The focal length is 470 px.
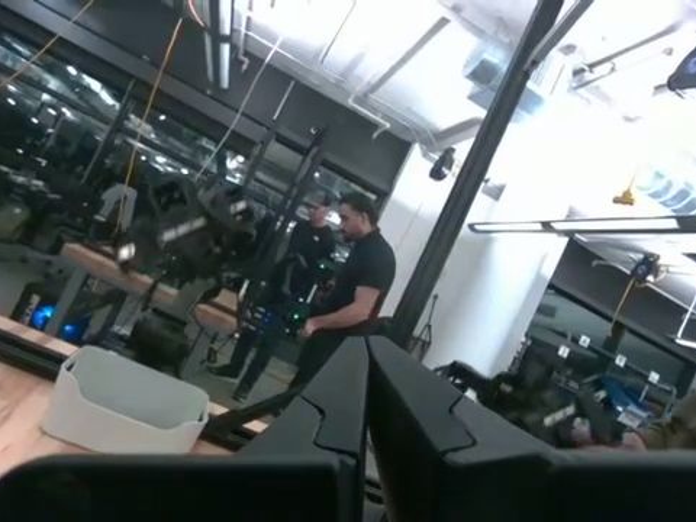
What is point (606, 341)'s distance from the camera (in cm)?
522.8

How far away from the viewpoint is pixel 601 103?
3.267 m

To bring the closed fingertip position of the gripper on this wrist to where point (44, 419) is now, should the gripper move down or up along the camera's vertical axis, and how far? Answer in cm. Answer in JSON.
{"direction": "down", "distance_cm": 17.7}

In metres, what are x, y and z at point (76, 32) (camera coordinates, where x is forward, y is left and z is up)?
(4.158, 2.486, 2.089)

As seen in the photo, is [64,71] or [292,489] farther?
[64,71]

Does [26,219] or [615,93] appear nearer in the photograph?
[615,93]

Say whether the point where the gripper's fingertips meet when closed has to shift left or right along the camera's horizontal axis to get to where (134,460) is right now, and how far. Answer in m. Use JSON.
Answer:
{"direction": "left", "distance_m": 0.021}

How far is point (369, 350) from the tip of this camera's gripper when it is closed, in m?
0.014

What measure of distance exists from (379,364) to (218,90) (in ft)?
16.223

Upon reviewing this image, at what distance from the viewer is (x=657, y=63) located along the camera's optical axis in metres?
2.846

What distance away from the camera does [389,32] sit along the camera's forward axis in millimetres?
3654

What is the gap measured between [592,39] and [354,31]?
1747 mm

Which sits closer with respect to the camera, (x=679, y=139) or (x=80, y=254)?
(x=80, y=254)

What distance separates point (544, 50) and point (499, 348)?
4.193 meters

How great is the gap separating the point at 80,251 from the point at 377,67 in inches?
124.20

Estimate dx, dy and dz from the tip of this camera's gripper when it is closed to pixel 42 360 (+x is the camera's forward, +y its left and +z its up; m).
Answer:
(0.608, 0.490, -0.138)

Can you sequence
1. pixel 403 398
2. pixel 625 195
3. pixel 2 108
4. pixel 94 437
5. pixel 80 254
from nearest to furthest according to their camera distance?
pixel 403 398 → pixel 94 437 → pixel 80 254 → pixel 625 195 → pixel 2 108

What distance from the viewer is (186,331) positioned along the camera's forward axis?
775mm

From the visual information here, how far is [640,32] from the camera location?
9.116ft

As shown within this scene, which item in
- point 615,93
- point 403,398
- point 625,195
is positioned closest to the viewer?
point 403,398

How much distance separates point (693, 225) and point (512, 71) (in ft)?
8.438

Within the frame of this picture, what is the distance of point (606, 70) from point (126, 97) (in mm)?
3926

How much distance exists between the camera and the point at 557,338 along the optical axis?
5155mm

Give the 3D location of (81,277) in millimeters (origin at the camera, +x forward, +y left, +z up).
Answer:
(1887, 1104, -69)

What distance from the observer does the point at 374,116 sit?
16.229ft

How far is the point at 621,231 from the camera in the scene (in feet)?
10.656

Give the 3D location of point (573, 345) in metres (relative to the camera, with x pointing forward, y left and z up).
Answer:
(5.149, -2.428, -0.917)
